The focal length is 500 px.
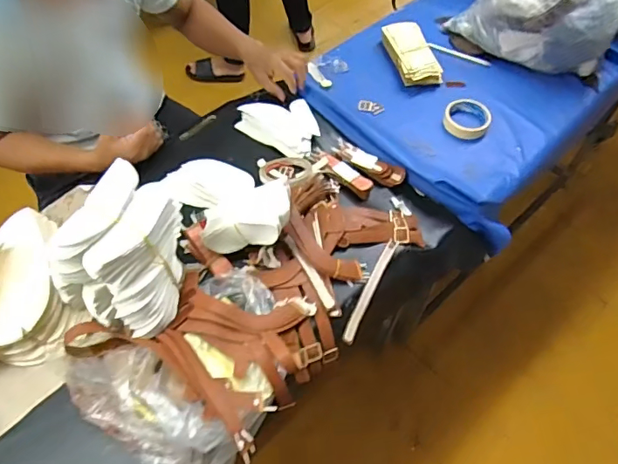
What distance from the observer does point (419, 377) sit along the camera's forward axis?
144.5cm

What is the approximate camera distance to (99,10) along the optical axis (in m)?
0.979

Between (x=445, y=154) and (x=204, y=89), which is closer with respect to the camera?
(x=445, y=154)

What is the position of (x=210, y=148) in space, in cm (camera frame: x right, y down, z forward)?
(-18.9, -16.0, 96.6)

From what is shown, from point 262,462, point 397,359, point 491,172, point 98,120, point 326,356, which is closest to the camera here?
point 326,356

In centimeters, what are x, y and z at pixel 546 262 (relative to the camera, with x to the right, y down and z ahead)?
(78.6, 10.0, 166.1)

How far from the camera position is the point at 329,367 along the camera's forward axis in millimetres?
1399

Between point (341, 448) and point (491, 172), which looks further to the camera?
point (341, 448)

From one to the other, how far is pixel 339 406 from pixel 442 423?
0.980 feet

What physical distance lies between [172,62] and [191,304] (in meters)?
1.473

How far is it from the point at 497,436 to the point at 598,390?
0.349 meters

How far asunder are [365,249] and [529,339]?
95.4cm

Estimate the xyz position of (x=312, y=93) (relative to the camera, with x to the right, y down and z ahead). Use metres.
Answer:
(0.008, -0.285, 1.036)

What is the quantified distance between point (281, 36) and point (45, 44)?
1.273 meters

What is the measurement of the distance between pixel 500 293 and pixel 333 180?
919 mm

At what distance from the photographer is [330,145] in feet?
3.262

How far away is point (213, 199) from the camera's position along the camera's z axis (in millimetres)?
893

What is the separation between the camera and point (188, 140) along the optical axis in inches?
38.43

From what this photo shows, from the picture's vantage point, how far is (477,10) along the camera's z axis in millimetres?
1103

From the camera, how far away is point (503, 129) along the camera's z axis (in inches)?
40.21

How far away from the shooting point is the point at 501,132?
40.08 inches

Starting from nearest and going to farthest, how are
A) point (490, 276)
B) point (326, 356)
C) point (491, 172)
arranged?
point (326, 356) → point (491, 172) → point (490, 276)

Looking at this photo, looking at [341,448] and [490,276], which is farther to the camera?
[490,276]
